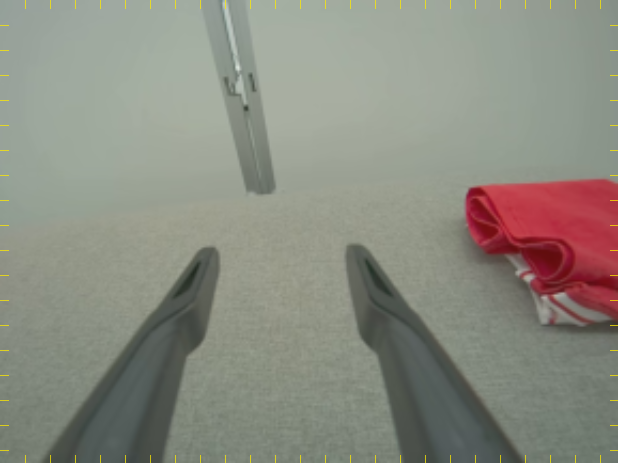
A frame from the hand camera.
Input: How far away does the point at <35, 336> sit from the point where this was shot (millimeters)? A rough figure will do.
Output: 255 mm
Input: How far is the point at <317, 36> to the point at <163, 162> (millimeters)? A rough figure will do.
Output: 440 mm
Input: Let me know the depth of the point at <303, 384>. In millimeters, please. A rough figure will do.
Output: 209 mm
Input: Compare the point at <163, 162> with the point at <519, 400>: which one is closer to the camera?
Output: The point at <519, 400>
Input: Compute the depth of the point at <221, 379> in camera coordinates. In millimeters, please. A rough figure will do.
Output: 214 mm
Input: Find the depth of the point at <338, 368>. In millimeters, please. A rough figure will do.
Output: 216 mm
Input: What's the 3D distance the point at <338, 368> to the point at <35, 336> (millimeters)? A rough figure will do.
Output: 269 mm
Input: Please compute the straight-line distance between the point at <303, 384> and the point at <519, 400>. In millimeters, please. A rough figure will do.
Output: 126 mm
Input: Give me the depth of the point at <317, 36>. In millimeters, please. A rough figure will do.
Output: 602 mm
